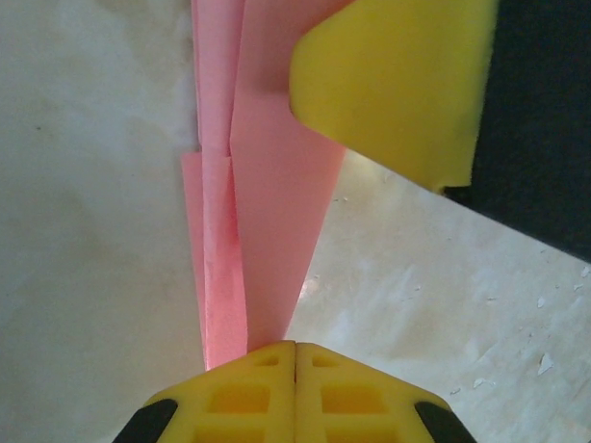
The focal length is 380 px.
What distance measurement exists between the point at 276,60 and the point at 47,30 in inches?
1.70

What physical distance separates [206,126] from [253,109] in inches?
0.43

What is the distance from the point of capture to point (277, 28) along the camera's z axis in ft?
0.264

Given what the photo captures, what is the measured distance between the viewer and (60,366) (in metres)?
0.079

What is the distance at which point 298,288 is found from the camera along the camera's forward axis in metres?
0.099

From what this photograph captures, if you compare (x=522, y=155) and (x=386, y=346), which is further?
(x=386, y=346)

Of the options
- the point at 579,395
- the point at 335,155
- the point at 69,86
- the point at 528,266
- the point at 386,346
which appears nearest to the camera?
the point at 69,86

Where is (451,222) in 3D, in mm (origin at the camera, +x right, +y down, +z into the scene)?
(58, 1, 140)

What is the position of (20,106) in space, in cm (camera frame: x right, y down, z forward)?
(-5.0, -2.1, 6.8)

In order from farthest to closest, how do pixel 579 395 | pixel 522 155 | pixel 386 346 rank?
pixel 579 395, pixel 386 346, pixel 522 155

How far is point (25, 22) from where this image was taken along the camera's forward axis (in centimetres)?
6.6

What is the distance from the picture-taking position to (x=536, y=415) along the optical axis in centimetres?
21.2

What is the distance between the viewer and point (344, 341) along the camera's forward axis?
0.121 metres

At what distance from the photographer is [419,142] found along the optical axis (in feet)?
0.178

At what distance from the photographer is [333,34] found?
0.062 m

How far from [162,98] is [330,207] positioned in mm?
53

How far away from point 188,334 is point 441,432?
6.1 cm

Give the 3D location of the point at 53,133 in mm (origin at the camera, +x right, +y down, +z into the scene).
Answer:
(-46, -17, 71)

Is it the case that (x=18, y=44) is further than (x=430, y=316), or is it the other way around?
(x=430, y=316)

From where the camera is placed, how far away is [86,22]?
0.071m

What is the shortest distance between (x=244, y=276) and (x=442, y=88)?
2.29 inches

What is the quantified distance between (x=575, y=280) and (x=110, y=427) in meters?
0.231
